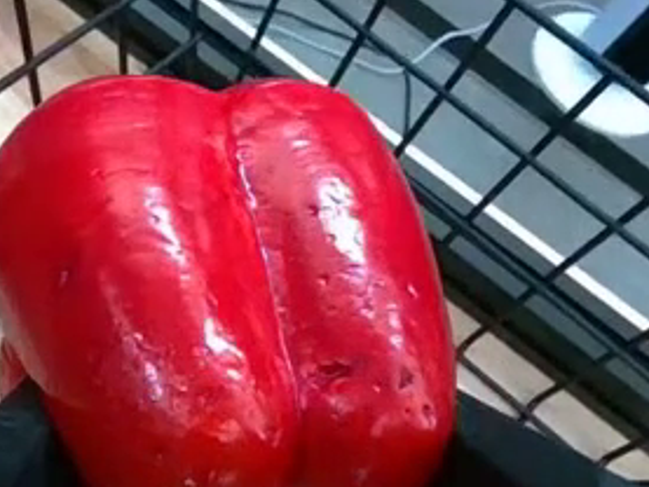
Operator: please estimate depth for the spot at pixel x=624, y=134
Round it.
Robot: Close to 151 centimeters.
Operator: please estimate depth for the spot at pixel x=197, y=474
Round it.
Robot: Close to 8 centimeters.
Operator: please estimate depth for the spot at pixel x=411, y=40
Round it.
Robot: Close to 152 centimeters.
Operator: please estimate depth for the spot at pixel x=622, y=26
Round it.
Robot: Close to 151 centimeters.
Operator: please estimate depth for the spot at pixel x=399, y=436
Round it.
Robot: Close to 9 centimeters.
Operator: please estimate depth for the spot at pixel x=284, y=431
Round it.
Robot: Close to 9 centimeters.
